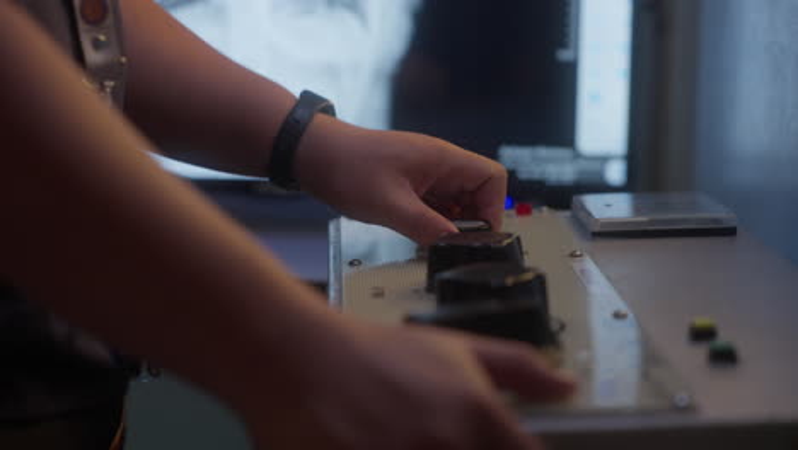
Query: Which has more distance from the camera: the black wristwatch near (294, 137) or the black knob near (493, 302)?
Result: The black wristwatch lies farther out.
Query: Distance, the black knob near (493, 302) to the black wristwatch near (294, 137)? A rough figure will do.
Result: It's about 29 centimeters.
